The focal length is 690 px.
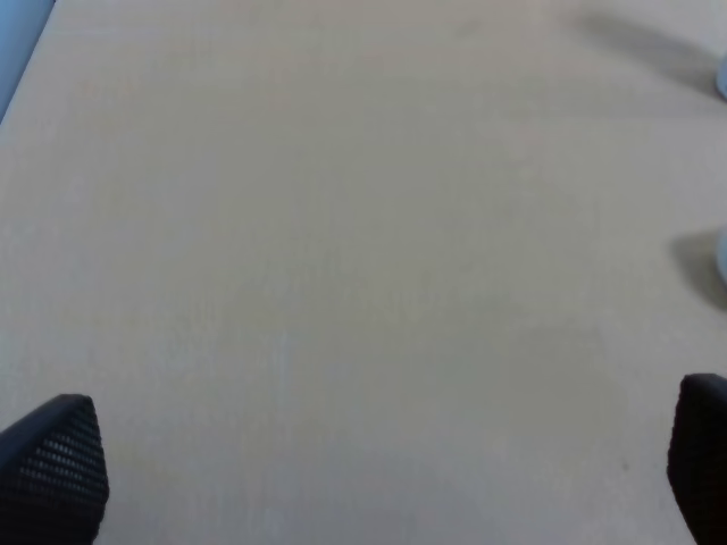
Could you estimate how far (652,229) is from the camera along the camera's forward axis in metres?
0.450

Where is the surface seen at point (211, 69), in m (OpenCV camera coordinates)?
(-0.117, -0.154, 0.526)

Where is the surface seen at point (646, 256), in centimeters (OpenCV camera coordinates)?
(17.6, -1.1, 43.9)

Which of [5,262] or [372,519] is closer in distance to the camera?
[372,519]

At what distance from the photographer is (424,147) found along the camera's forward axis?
0.488 metres

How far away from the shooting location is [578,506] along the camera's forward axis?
0.351 m

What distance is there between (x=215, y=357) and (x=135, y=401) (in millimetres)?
47

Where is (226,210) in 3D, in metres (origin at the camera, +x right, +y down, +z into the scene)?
(-0.091, -0.041, 0.452)

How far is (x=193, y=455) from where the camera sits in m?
0.361

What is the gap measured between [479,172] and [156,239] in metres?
0.219

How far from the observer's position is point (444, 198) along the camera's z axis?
462 millimetres

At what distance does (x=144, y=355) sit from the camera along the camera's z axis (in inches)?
15.43

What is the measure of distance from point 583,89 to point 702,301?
0.190m

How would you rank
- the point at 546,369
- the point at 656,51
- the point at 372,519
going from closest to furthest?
the point at 372,519
the point at 546,369
the point at 656,51

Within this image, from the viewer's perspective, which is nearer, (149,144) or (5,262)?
(5,262)

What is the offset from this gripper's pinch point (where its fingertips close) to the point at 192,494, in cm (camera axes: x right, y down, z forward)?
(-9.1, 8.3, 23.0)

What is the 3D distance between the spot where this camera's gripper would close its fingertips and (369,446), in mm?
253

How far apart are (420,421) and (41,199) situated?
0.284 meters

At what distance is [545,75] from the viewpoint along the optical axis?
0.531 m

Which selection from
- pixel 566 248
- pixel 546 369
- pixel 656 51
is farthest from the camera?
pixel 656 51

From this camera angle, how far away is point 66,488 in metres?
0.107

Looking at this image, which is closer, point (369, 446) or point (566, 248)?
point (369, 446)

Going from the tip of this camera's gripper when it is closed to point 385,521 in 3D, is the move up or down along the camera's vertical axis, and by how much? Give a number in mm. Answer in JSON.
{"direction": "down", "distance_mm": 95}

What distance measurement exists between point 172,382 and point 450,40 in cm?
34.4

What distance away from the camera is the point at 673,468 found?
122 mm

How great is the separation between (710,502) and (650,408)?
29.3 cm

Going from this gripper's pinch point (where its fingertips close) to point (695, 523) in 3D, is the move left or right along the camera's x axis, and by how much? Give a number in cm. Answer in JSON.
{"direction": "right", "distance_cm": 5.0}
